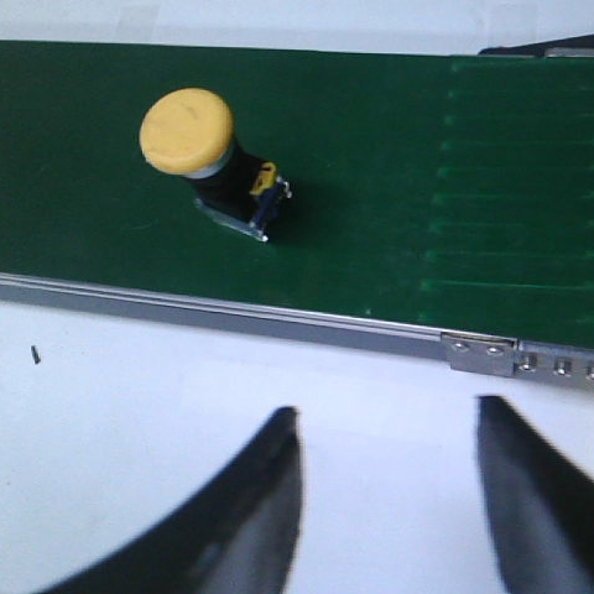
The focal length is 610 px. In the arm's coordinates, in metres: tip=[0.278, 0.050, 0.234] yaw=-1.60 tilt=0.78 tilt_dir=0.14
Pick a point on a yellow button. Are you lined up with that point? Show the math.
Yellow button: pixel (187, 126)
Spot straight below the gripper: (466, 511)
Offset right in the image ≈ -0.091 m
Offset up in the image ≈ 0.136 m
Image right, in the arm's axes = (cos(yaw), sin(yaw)) = (cos(-1.60), sin(-1.60)) = (-0.029, -1.000)
Image up, in the arm's axes = (-sin(yaw), cos(yaw)) = (1.000, -0.029)
Move = offset right × image right + offset up × image up = -0.091 × (-0.029, -1.000) + 0.136 × (1.000, -0.029) = (0.139, 0.087) m
Target = tip + move = (0.278, 0.050) + (0.139, 0.087) = (0.417, 0.137) m
Length of the move = √(0.139² + 0.087²) = 0.164 m
Lined up (within 0.02 m)? 0.164 ≥ 0.02, so no
